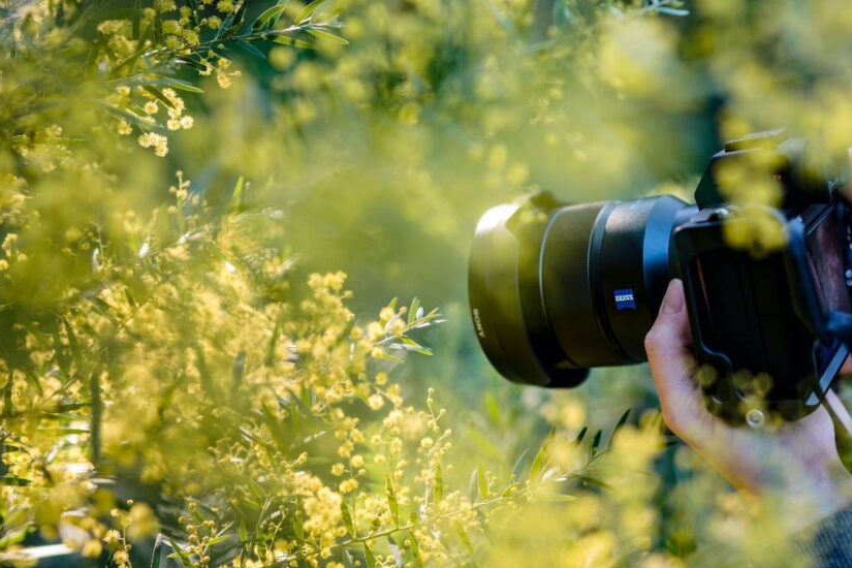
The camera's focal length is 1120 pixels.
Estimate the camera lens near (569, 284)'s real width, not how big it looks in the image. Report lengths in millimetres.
~101 millimetres
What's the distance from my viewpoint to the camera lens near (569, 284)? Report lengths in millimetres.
~602 millimetres
